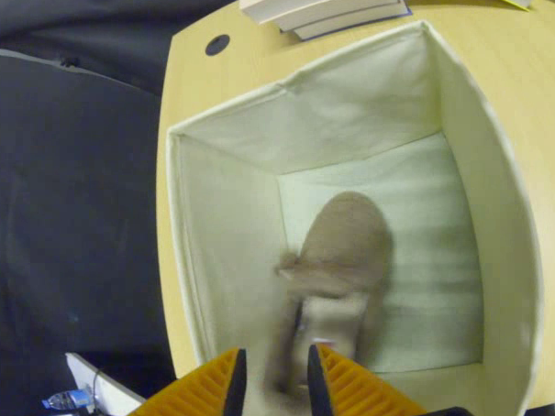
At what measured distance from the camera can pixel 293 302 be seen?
274mm

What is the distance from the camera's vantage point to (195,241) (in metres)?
0.20

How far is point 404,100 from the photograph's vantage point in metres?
0.20

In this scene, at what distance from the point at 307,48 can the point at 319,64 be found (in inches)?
10.95

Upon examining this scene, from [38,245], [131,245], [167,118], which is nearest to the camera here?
[167,118]

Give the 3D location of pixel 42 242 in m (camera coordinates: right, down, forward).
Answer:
(-0.616, 0.083, 0.609)

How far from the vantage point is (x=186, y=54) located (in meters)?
0.53

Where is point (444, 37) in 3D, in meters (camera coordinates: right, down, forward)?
(0.207, -0.256, 0.275)

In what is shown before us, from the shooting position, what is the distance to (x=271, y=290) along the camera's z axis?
0.26 metres

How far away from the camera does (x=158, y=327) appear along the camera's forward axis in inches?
35.62

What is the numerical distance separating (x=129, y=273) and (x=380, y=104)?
88.1cm

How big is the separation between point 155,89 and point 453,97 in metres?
0.91

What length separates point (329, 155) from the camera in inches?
11.32

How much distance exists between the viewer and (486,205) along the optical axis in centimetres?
16.9

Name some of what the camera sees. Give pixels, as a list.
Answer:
- open white fabric storage box [508,198]
- tan shoe [342,254]

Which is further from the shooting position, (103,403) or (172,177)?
(103,403)

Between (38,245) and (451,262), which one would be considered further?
(38,245)

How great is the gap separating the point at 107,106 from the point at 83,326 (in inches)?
29.10
